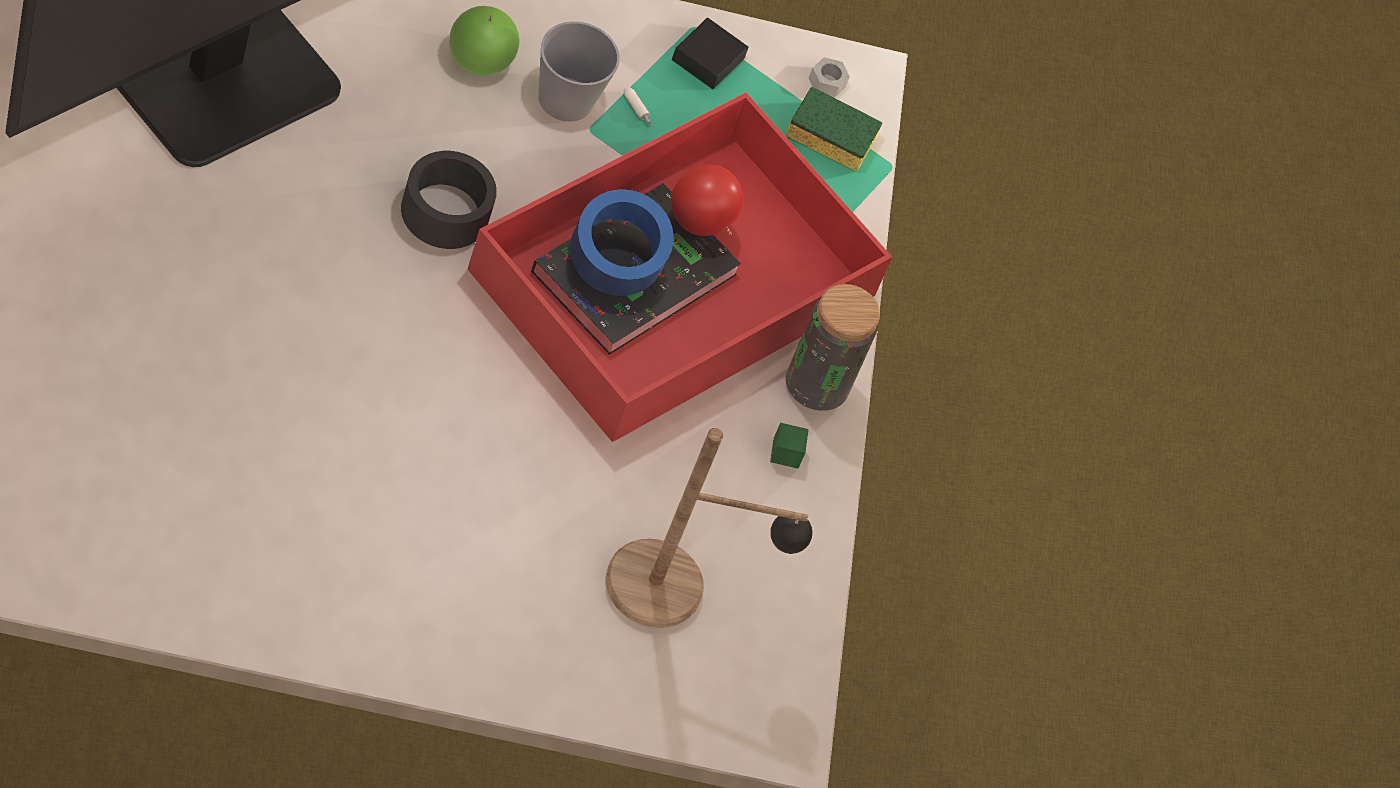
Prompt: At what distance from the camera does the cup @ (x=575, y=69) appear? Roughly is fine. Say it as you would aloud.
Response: Four hundred sixty-two centimetres.

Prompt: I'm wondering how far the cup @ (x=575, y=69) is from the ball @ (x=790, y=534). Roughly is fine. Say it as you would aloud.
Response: Seventy-four centimetres.

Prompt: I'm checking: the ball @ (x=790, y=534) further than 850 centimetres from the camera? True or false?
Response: False.

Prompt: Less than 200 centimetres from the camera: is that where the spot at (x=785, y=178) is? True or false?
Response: False.

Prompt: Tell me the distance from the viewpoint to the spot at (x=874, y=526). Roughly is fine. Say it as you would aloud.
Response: Five hundred thirty-one centimetres.

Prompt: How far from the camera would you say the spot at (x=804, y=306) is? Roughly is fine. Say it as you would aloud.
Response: Four hundred forty-three centimetres.

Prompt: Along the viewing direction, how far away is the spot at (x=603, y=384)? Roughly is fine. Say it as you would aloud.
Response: Four hundred thirty-three centimetres.

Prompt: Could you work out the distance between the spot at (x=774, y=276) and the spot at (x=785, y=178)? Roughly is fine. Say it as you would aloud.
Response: Twelve centimetres.

